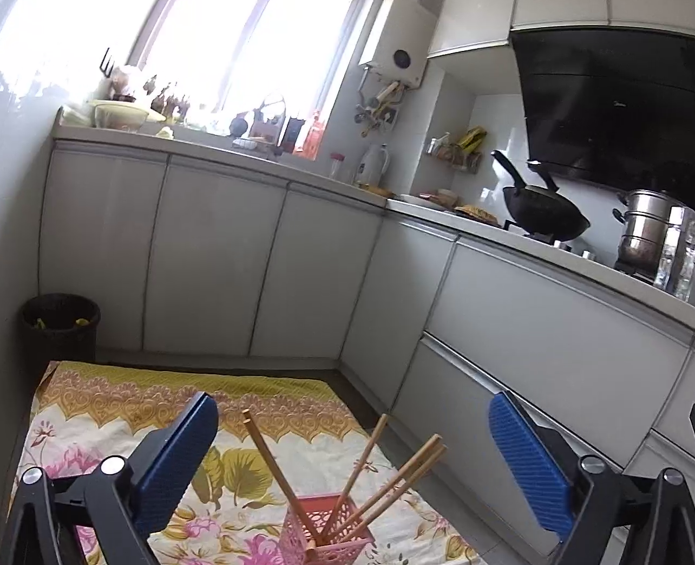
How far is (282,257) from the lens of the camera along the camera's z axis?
1.136 metres

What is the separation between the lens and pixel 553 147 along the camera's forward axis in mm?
1103

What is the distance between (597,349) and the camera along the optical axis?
0.573m

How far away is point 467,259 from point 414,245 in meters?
0.234

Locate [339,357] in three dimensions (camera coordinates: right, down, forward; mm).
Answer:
(-37, 320, 1416)

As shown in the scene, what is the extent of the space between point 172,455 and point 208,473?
0.419 metres

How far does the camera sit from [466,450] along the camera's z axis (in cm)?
81.9

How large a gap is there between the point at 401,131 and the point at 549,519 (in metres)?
1.853

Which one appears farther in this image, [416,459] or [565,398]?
[565,398]

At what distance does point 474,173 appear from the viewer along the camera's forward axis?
5.150 ft

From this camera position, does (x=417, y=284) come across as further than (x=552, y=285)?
Yes

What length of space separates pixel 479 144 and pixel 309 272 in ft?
3.653

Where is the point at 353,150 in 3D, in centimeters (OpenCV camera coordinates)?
(3.0, -70.1, 167.8)

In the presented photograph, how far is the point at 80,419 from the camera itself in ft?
1.186

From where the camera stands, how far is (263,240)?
108.0cm

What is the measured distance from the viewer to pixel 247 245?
1.055m

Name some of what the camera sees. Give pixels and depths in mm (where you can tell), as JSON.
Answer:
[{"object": "pink holder", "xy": [326, 540]}, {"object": "floral cloth", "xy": [102, 415], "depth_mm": 393}]
